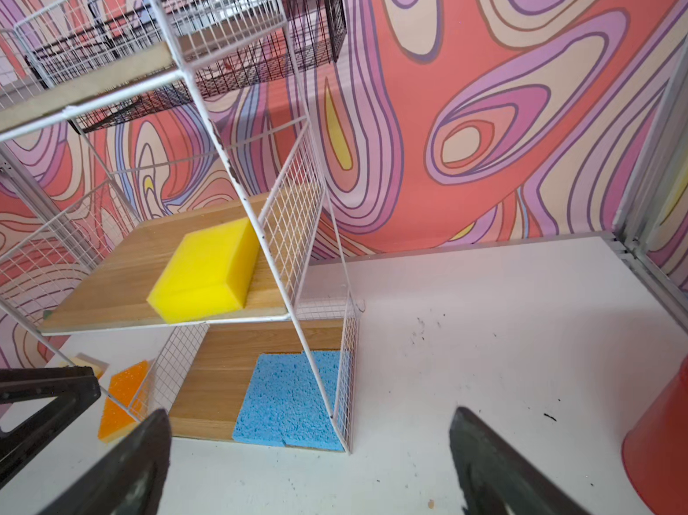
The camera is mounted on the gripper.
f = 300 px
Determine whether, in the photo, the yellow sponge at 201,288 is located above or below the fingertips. Above.
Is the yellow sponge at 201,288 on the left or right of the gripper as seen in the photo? Left.
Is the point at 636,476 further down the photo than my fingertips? Yes.
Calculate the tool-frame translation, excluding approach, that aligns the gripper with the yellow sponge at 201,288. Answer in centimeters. 7.6 centimeters to the left / 3.3 centimeters down.
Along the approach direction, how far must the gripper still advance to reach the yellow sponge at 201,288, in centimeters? ~12.7 centimeters.
